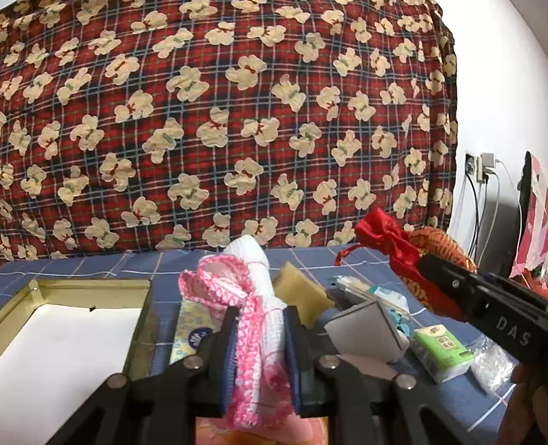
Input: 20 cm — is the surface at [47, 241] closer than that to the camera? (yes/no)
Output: No.
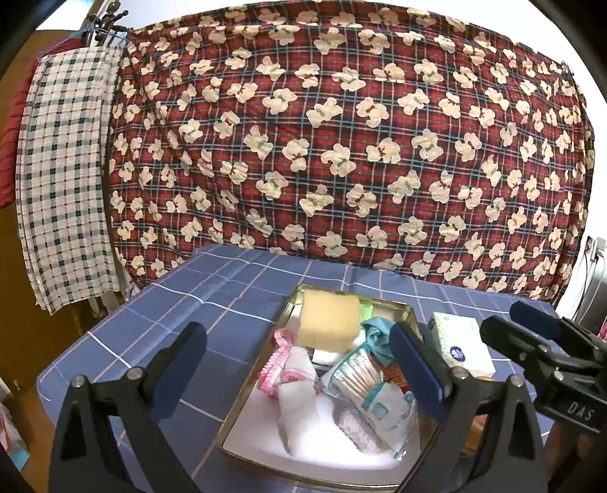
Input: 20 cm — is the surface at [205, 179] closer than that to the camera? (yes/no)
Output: No.
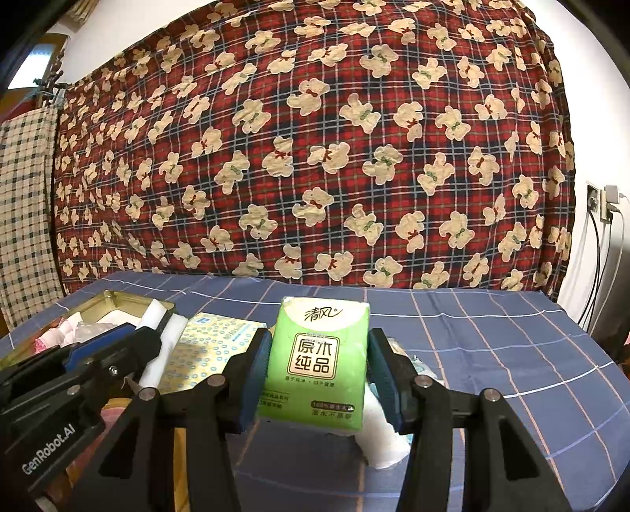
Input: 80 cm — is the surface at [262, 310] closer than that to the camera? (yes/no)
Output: Yes.
